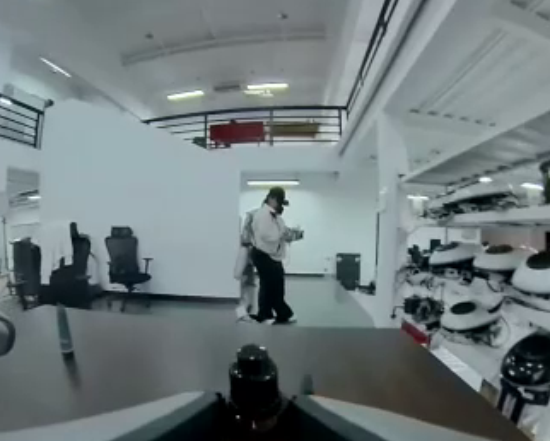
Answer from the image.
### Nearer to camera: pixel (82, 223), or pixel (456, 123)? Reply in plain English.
Pixel (456, 123) is nearer.

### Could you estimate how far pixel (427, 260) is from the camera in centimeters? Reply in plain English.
It's 190 cm away.

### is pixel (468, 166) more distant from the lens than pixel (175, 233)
nope

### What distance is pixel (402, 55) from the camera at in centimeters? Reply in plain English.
The depth is 196 cm.

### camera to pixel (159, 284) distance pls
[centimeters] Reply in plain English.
Close to 360 cm.

